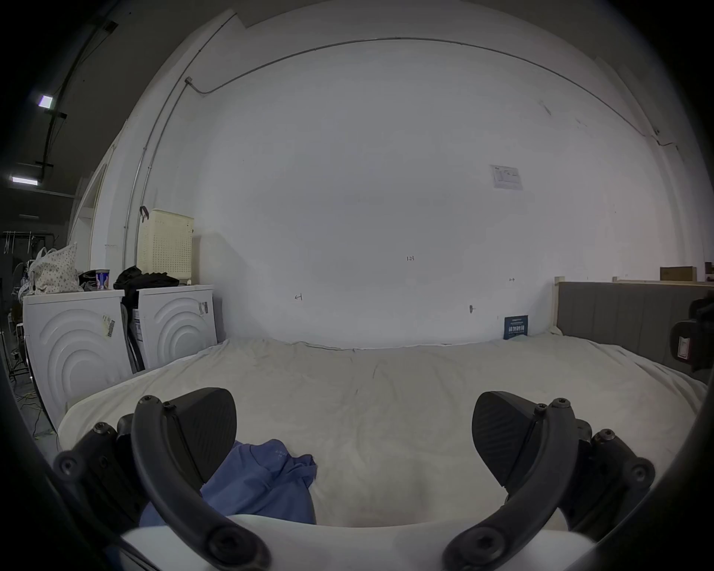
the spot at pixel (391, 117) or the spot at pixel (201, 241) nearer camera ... the spot at pixel (391, 117)
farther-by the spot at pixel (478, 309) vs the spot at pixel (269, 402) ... 54.7cm
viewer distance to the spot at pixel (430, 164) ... 107.3cm
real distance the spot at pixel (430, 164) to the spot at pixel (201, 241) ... 171.4cm
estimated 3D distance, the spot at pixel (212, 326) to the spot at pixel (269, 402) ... 95.7cm
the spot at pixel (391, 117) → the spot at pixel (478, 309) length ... 131.9cm
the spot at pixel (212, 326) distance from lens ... 116.1cm
